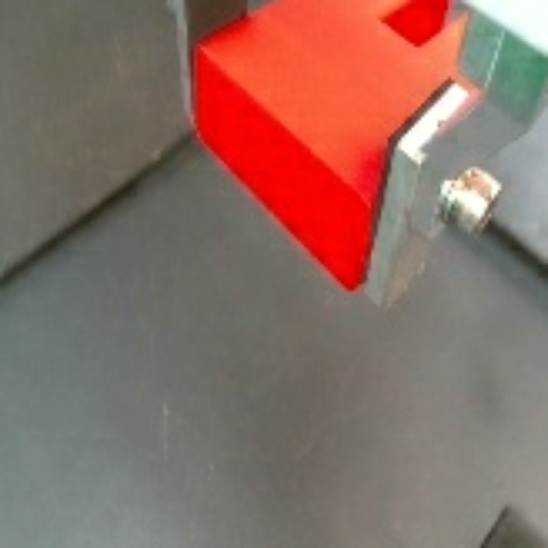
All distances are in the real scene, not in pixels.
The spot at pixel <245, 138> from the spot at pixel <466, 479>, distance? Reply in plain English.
distance from the spot at pixel <245, 138> to the spot at pixel <466, 479> is roughly 15 centimetres
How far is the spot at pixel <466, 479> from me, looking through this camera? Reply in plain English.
The spot at pixel <466, 479> sits 22 centimetres from the camera.
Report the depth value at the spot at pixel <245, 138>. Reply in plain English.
Seen from the camera, the spot at pixel <245, 138> lies at a depth of 15 centimetres.
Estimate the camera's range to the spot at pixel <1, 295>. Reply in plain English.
Along the camera's viewing axis, the spot at pixel <1, 295> is 24 centimetres out.
